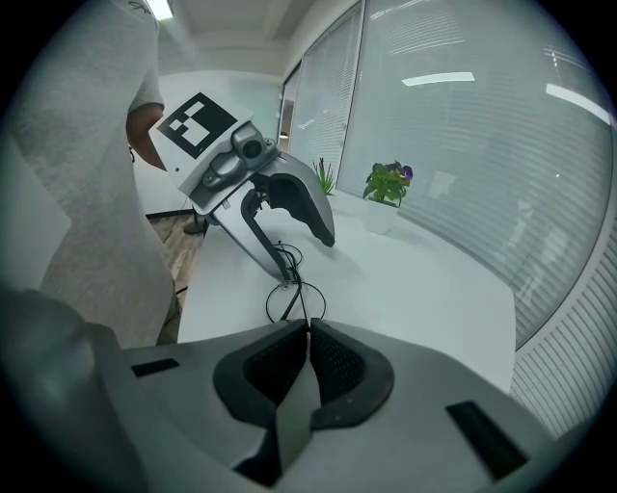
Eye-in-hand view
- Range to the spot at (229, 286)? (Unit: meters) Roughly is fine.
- 0.14 m.
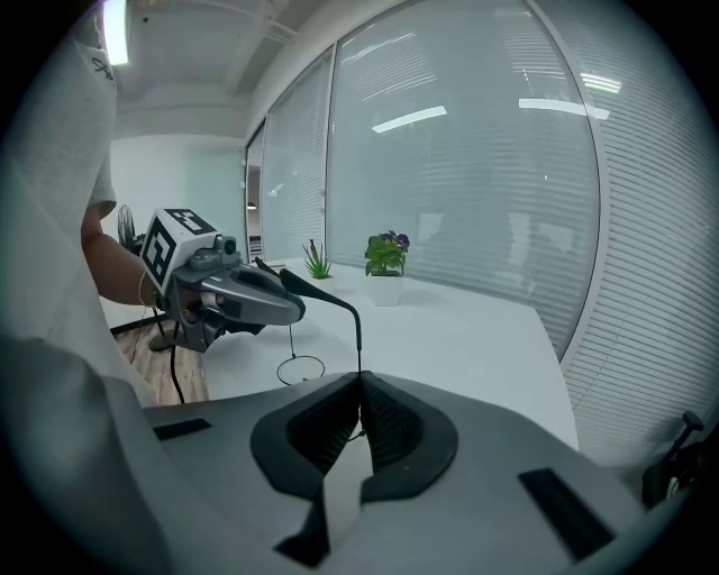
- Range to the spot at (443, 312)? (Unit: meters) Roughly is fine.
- 0.34 m.
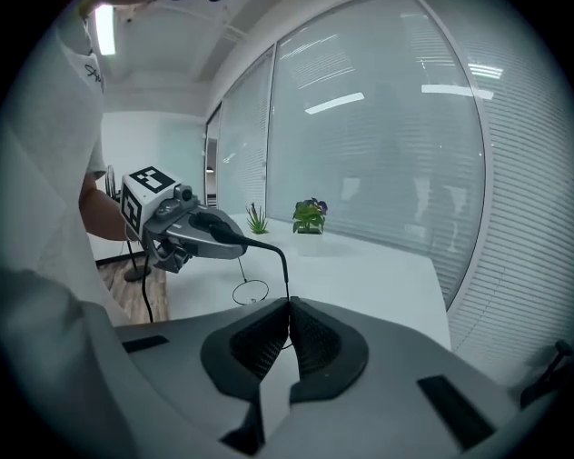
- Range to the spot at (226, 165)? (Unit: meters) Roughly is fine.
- 1.38 m.
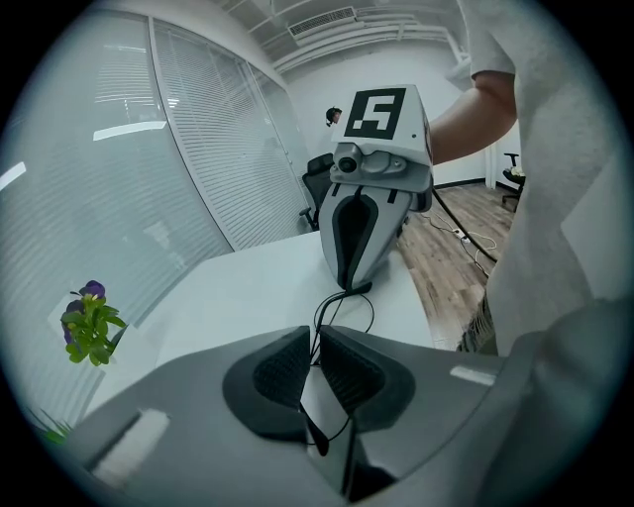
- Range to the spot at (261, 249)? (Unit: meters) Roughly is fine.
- 0.36 m.
